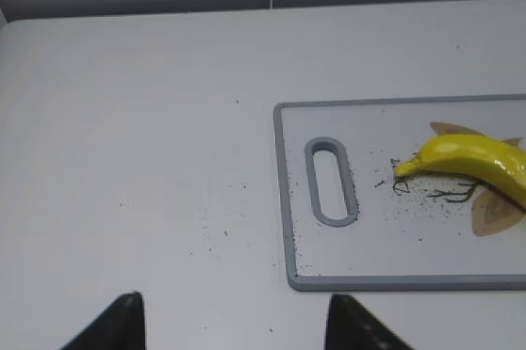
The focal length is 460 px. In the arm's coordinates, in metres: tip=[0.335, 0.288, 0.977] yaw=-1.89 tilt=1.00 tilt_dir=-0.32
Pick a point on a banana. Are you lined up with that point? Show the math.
Banana: pixel (483, 158)
Spot straight below the gripper: below the image
Gap right in the image: about 0.220 m
Gap up in the image: about 0.236 m
Image right, in the arm's axes = (cos(yaw), sin(yaw)) = (cos(-1.89), sin(-1.89)) = (-0.314, -0.949)
Image up, in the arm's axes = (-sin(yaw), cos(yaw)) = (0.949, -0.314)
Move = gap right * image right + gap up * image up = 0.220 * (-0.314, -0.949) + 0.236 * (0.949, -0.314) = (0.155, -0.283) m
New position = tip + move = (0.335, 0.288) + (0.155, -0.283) = (0.490, 0.005) m
Length of the move = sqrt(0.155^2 + (-0.283)^2) = 0.323 m
Lined up (within 0.02 m)? 0.323 >= 0.02, so no
